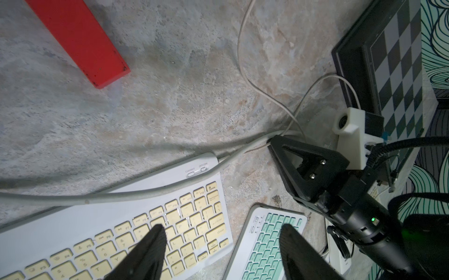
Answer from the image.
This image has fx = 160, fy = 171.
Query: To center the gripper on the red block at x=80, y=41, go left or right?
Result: Left.
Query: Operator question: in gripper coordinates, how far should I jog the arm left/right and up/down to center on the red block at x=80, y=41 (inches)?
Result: 4.0 in to the left, then 3.9 in up.
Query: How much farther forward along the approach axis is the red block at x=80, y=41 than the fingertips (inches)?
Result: 2.7 in.
